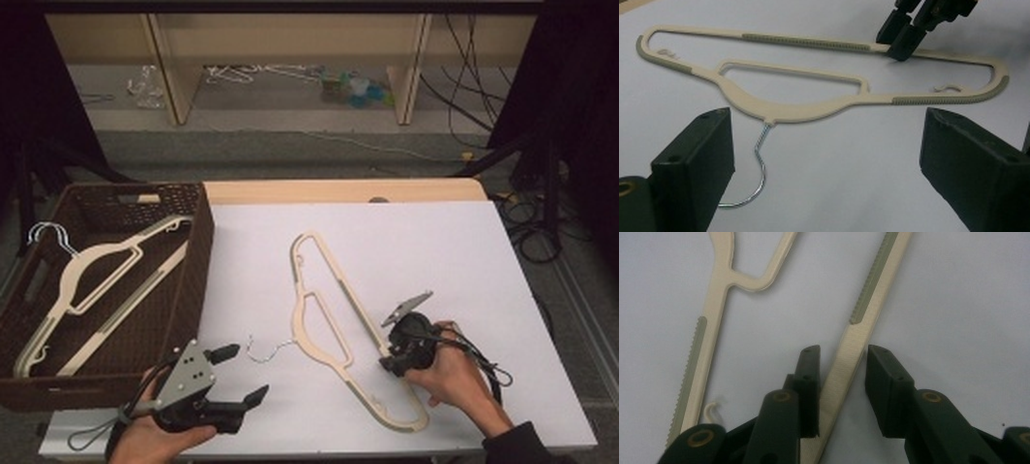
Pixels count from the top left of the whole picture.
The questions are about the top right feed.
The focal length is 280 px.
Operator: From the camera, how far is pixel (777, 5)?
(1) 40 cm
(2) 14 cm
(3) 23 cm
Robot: 1
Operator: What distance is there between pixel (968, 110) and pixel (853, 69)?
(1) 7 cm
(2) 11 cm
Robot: 2
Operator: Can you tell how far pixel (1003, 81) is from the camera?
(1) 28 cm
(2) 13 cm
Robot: 1
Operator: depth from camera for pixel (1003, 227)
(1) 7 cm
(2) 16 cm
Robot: 1
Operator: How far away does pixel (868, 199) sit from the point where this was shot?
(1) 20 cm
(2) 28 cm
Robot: 1
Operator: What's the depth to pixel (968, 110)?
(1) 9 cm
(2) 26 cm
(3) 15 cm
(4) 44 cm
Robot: 2
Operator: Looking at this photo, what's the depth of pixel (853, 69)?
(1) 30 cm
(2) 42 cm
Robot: 1
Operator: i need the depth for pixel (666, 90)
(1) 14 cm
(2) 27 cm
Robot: 2
